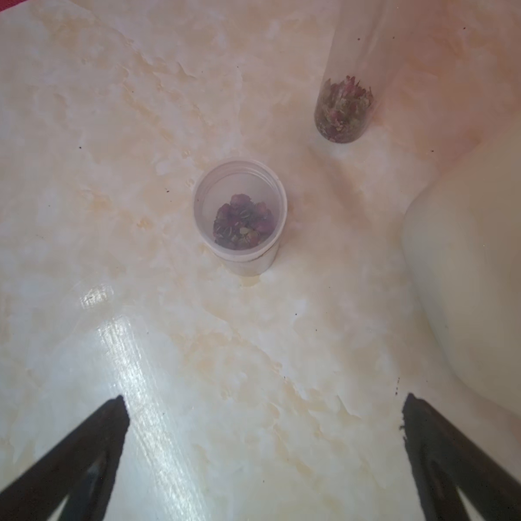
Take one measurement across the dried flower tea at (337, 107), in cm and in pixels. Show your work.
True span ≈ 4.8 cm
Endpoints: (317, 102), (368, 116)
Span in the image = √((368 − 317)² + (116 − 102)²) = 53 px
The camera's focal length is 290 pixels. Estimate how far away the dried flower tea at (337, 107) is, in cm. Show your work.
Depth = focal length × true span ÷ span in the image = 290 × 4.8 ÷ 53 = 26.3 cm
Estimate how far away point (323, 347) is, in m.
0.265
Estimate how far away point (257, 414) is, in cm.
25.5
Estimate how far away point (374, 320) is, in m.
0.269
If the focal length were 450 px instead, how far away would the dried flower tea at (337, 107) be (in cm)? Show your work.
Depth = focal length × true span ÷ span in the image = 450 × 4.8 ÷ 53 = 40.8 cm
